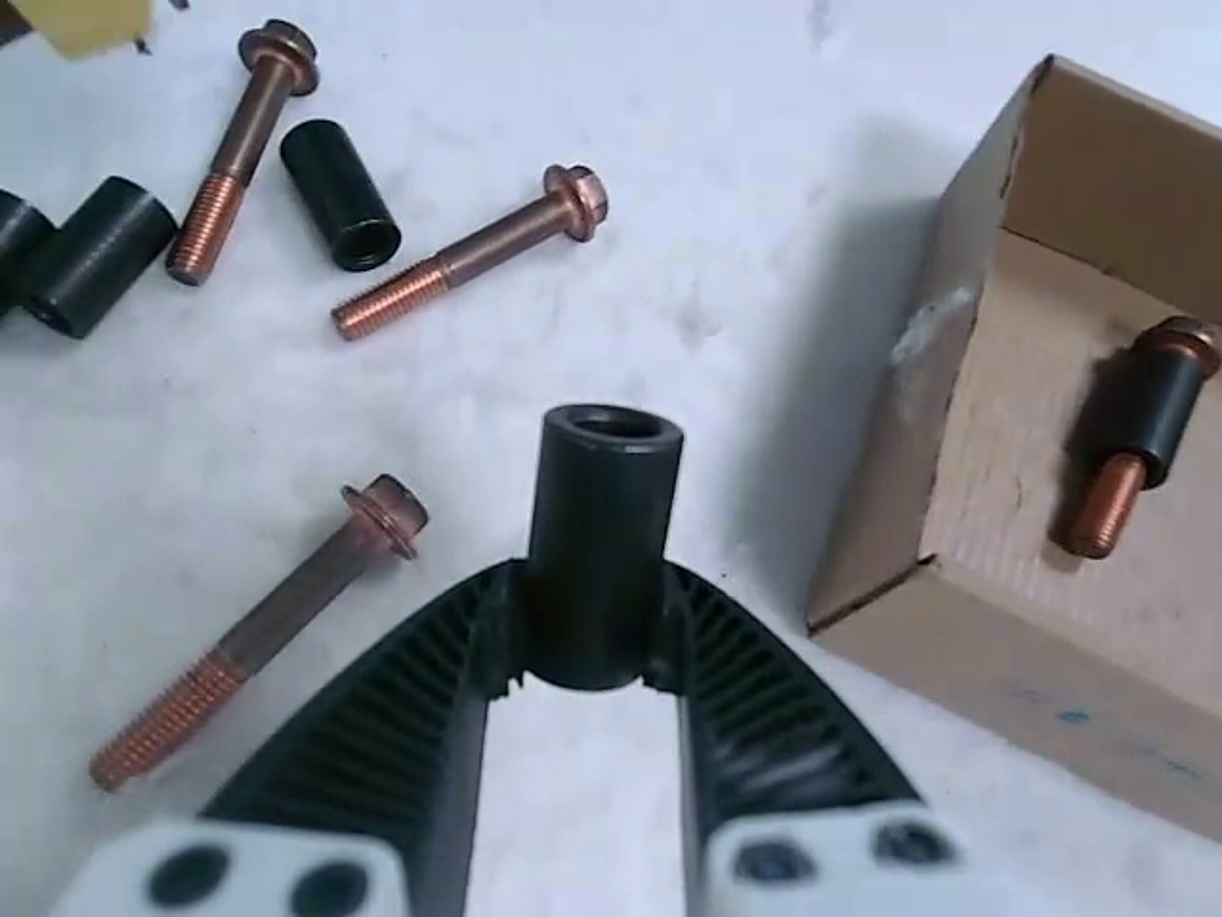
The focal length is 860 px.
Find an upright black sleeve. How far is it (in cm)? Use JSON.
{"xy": [606, 497], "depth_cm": 10.5}
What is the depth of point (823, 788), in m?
0.084
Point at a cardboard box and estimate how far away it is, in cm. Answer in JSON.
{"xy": [993, 554], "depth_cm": 20.5}
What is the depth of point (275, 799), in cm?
8.0
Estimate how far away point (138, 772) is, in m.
0.152
